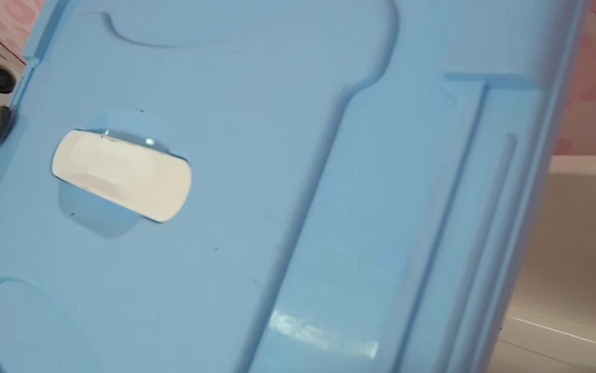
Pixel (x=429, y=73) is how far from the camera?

102 millimeters

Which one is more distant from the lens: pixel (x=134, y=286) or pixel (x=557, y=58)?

pixel (x=134, y=286)

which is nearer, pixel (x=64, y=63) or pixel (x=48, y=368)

pixel (x=48, y=368)

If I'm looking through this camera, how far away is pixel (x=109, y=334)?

146 millimeters

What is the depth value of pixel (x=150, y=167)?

161 millimeters

